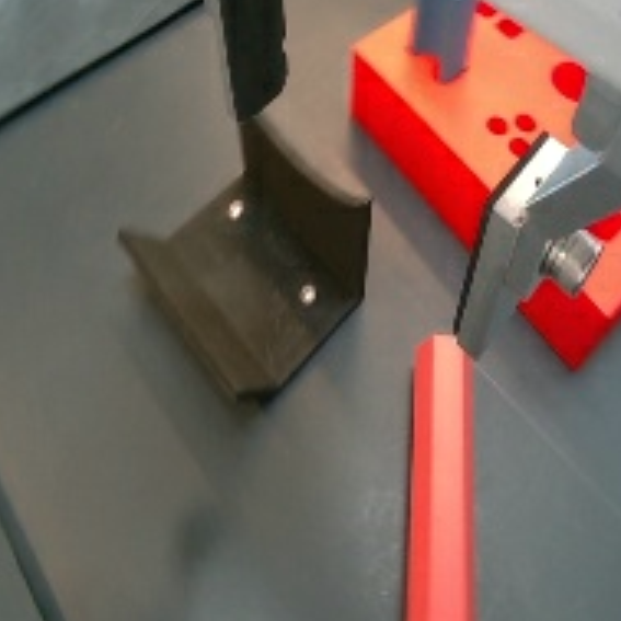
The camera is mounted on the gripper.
Q1. camera to the fixture near column 251, row 284 distance pls
A1. 344 millimeters.

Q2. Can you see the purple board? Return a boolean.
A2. False

